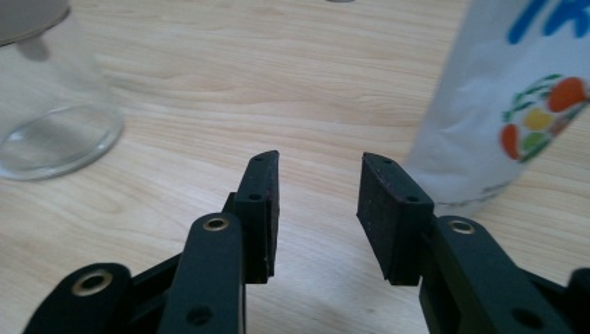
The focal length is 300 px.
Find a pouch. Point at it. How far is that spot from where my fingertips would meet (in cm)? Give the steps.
Where the fingertips would meet: at (318, 184), depth ≈ 11.2 cm
Pouch: at (514, 105), depth ≈ 10.5 cm
Forward = object depth - fingertip depth = 10.5 - 11.2 = -0.7 cm
Right of the fingertips ≈ 6.8 cm
Down from the fingertips ≈ -2.8 cm
Distance = √(forward² + right² + down²) = √((-0.7)² + 6.8² + (-2.8)²) = 7.4 cm
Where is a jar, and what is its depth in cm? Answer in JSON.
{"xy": [53, 105], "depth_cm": 15.2}
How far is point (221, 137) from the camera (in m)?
0.202
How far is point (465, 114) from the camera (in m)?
0.112
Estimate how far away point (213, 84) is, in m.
0.246
